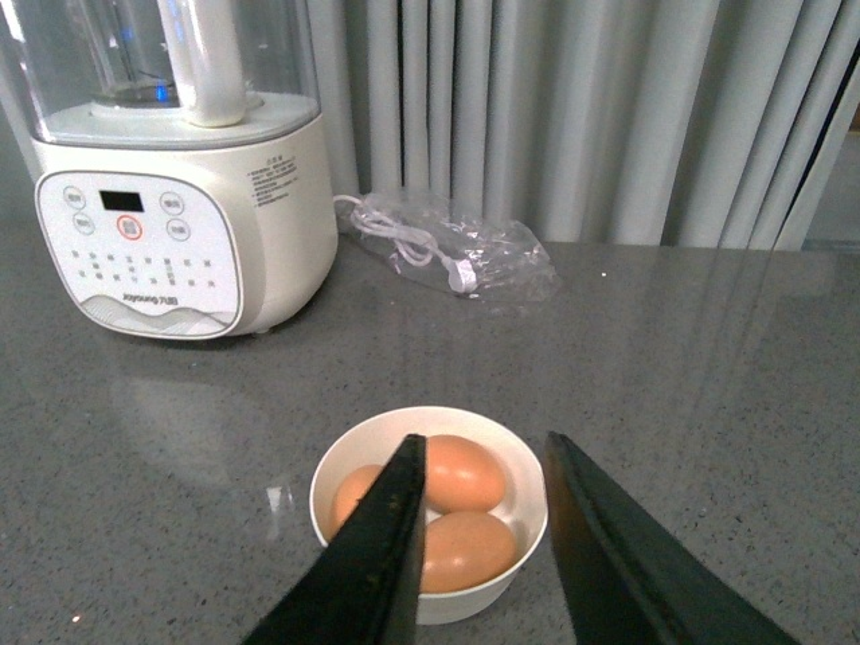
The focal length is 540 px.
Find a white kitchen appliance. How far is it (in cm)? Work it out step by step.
Location: (183, 188)
Opposite edges: (40, 177), (323, 140)
Size in pixels = √((323 − 40)² + (177 − 140)²) = 285 px
Real size ≈ 20.4 cm
Depth = focal length × real size ÷ size in pixels = 540 × 20.4 ÷ 285 = 38.7 cm
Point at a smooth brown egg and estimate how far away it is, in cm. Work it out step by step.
Location: (470, 547)
Opposite edges: (468, 512), (468, 587)
Size in pixels = 587 − 512 = 75 px
Real size ≈ 3.4 cm
Depth = focal length × real size ÷ size in pixels = 540 × 3.4 ÷ 75 = 24.5 cm
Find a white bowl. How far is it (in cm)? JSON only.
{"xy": [371, 442], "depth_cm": 30.3}
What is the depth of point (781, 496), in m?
0.324
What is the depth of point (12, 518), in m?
0.304
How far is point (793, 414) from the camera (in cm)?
38.9
